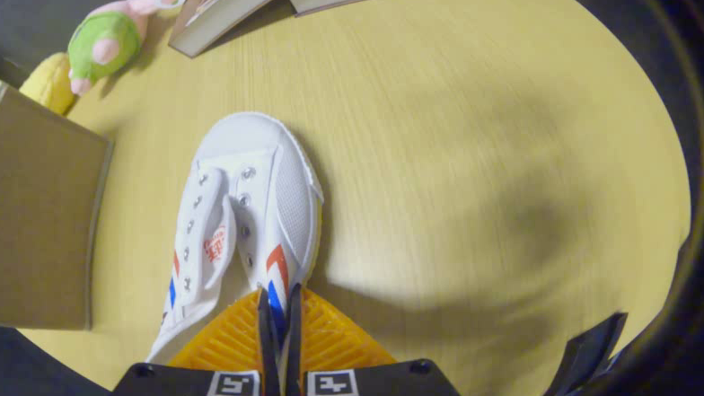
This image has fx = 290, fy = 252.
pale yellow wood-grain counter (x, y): (465, 143)
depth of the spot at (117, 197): 0.24m
